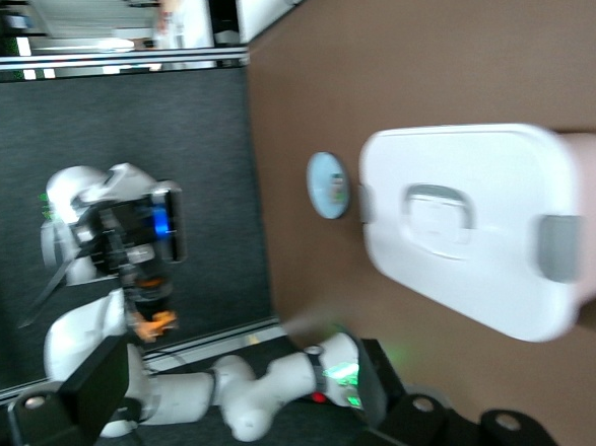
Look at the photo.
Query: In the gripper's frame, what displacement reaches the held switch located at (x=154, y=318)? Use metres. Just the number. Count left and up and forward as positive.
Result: [0.127, -0.110, 0.292]
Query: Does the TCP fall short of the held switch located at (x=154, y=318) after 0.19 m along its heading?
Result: yes
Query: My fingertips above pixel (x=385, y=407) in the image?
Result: yes
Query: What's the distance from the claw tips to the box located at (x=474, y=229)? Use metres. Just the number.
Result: 0.389
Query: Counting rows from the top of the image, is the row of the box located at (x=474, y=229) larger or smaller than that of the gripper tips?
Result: smaller
